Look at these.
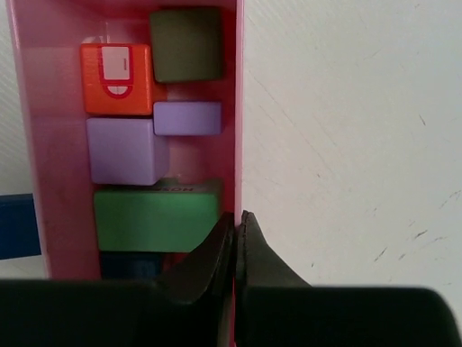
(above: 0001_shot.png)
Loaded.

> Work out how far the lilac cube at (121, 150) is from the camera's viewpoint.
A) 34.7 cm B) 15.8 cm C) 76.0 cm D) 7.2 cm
B) 15.8 cm
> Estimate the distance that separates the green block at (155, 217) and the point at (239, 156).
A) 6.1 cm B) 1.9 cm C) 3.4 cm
A) 6.1 cm
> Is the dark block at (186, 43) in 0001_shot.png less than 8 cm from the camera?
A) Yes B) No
B) No
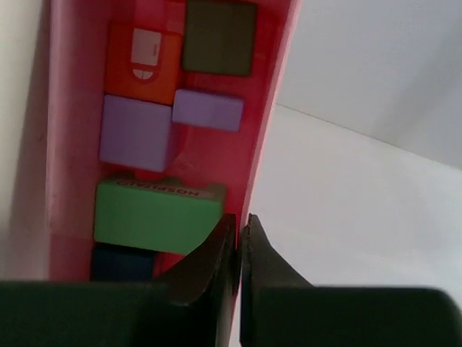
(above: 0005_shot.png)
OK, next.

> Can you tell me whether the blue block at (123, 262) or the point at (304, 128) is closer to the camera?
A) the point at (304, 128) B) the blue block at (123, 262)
B) the blue block at (123, 262)
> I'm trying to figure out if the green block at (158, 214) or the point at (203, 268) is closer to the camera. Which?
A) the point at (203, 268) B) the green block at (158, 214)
A) the point at (203, 268)
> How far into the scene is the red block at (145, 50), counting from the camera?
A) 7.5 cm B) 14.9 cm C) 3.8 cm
B) 14.9 cm
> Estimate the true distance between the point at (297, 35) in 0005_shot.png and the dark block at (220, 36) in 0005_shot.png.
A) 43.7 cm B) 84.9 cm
A) 43.7 cm
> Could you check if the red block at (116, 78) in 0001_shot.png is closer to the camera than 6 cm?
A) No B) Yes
A) No
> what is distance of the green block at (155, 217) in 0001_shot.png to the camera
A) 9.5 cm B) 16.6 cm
B) 16.6 cm
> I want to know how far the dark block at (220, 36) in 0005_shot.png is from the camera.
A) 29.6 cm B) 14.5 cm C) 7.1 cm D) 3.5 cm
B) 14.5 cm
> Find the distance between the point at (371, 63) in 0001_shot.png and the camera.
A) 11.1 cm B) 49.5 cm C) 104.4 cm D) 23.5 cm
D) 23.5 cm
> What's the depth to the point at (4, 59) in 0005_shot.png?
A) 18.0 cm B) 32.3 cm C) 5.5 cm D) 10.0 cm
D) 10.0 cm
